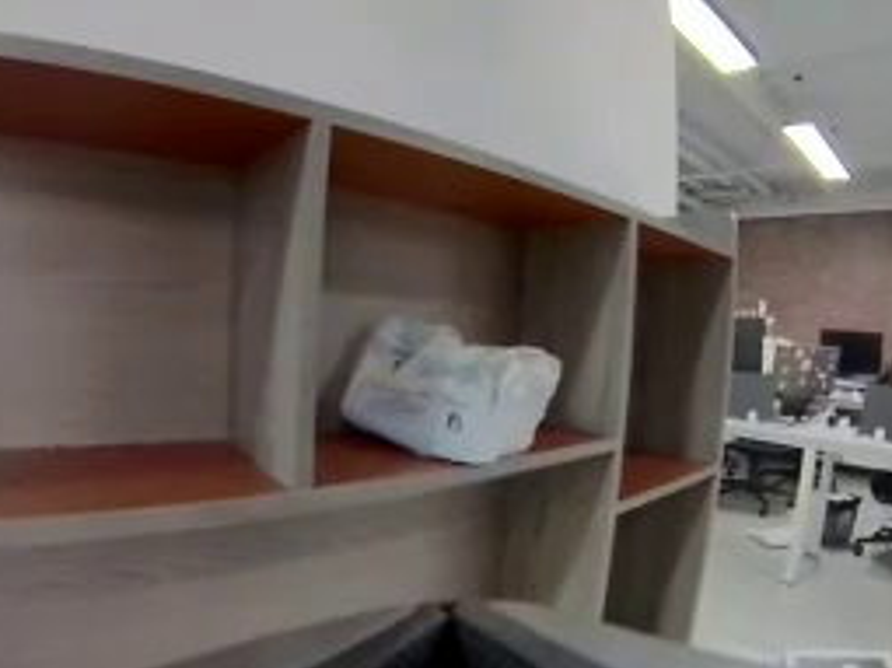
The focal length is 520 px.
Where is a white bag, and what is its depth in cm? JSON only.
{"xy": [449, 386], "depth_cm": 36.7}
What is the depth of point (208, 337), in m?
0.36
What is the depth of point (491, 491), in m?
0.56
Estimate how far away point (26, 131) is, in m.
0.26
